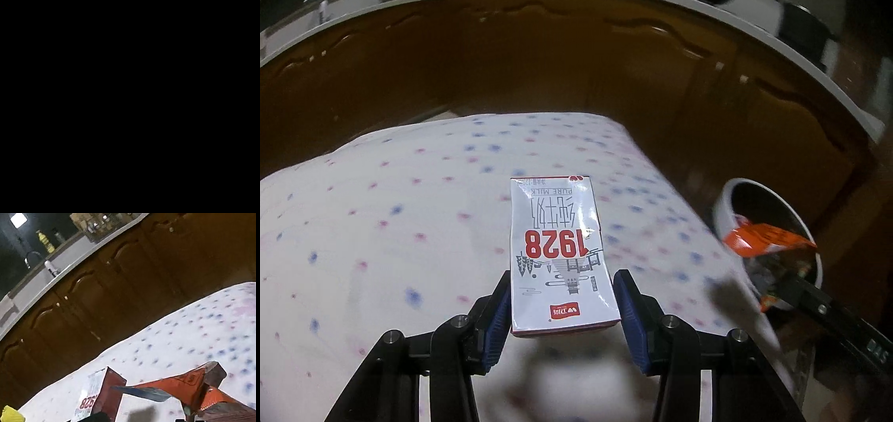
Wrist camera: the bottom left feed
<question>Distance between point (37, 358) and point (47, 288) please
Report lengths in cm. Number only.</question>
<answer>47.3</answer>
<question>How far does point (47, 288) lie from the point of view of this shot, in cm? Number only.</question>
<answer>145.4</answer>
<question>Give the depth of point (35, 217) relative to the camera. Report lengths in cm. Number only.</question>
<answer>198.1</answer>
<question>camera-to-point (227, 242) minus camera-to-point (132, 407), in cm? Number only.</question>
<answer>53.9</answer>
